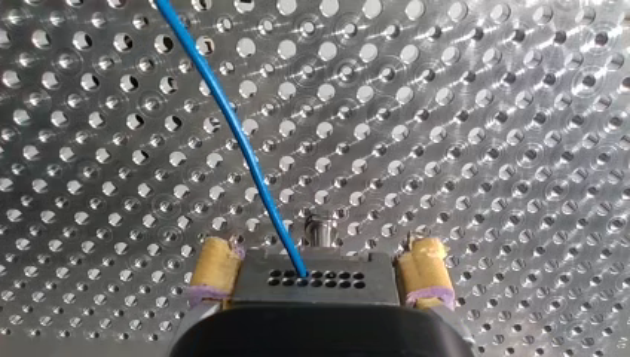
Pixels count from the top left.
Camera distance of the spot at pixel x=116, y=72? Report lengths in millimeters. 226 mm.
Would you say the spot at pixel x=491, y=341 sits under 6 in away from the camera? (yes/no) No.
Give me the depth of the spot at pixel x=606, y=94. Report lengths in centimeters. 22.7 cm.
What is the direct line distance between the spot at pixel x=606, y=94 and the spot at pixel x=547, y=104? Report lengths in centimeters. 2.9 cm.
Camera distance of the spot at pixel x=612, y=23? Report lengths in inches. 8.4 in.
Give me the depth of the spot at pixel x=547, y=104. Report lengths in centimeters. 23.0 cm.
